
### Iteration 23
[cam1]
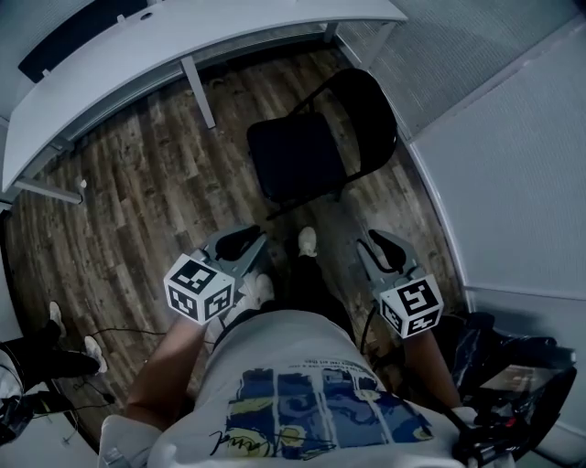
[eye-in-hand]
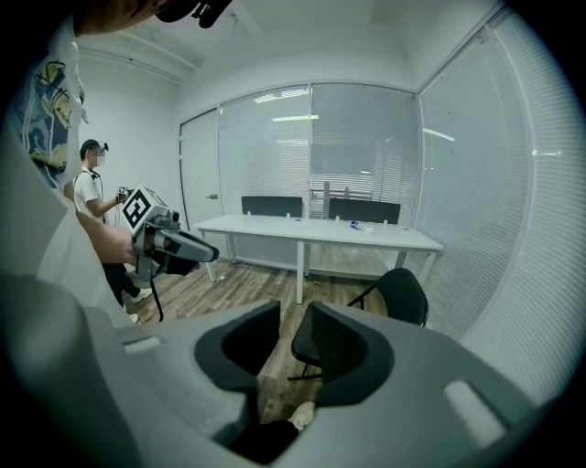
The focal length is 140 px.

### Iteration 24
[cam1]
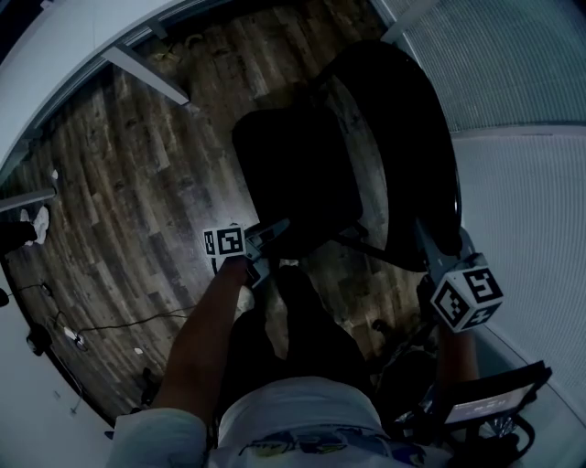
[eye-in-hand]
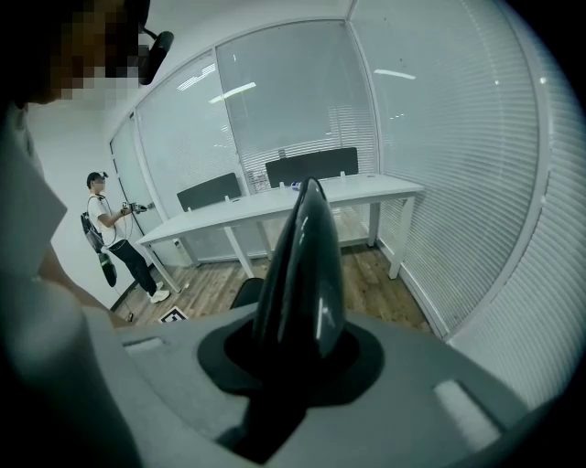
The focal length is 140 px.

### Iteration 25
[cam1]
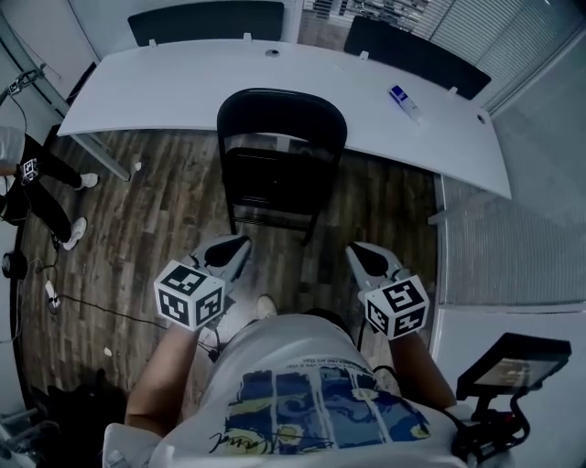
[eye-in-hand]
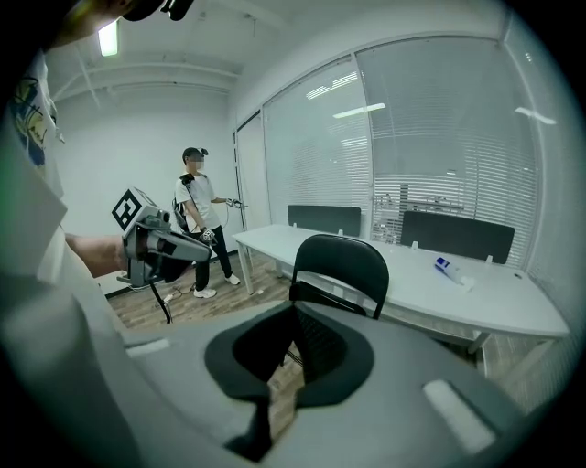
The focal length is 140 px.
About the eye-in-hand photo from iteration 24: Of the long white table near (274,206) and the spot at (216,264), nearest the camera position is the long white table near (274,206).
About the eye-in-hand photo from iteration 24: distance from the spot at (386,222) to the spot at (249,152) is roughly 5 feet
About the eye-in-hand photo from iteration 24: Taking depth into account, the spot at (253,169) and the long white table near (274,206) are 2 feet apart.
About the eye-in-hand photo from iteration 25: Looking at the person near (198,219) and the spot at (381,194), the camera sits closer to the spot at (381,194).
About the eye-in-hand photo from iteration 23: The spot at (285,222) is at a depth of 5 feet.
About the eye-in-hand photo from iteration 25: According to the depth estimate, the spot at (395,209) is 3 feet from the camera.
